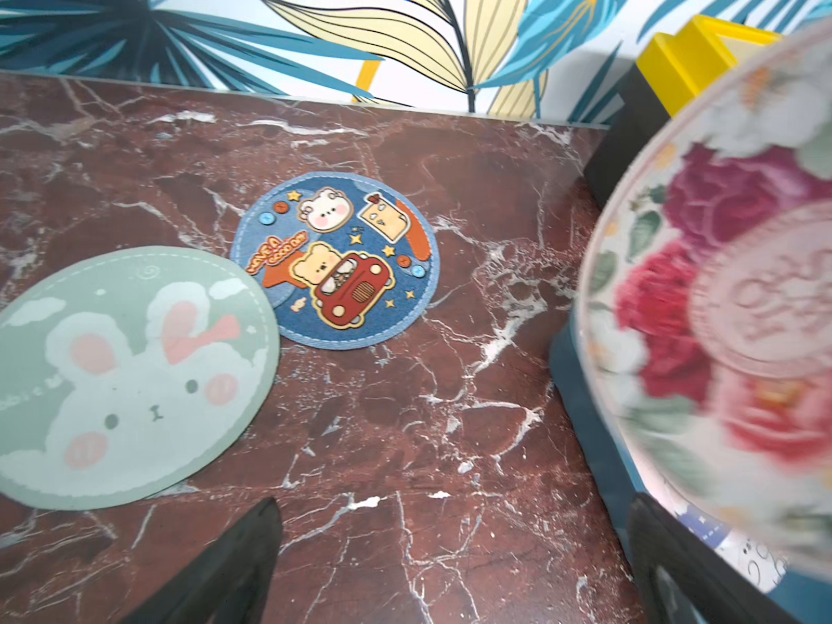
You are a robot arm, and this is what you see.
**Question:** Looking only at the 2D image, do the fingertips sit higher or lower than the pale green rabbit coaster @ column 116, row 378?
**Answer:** Lower.

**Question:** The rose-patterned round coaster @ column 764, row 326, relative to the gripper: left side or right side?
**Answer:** Right.

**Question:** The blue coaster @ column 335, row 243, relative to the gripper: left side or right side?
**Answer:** Left.

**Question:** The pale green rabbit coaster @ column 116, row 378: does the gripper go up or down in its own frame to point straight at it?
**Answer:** Down.

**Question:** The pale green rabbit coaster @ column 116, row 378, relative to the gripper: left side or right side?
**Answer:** Left.

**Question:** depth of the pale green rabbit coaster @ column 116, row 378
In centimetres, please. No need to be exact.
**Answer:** 24 cm.

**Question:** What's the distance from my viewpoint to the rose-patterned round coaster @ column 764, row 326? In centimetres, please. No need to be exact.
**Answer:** 15 cm.

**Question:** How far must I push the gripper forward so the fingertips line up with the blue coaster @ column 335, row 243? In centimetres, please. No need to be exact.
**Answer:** 26 cm.

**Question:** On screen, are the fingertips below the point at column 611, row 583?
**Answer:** No.

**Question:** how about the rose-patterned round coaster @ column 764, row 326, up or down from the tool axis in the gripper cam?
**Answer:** Up.

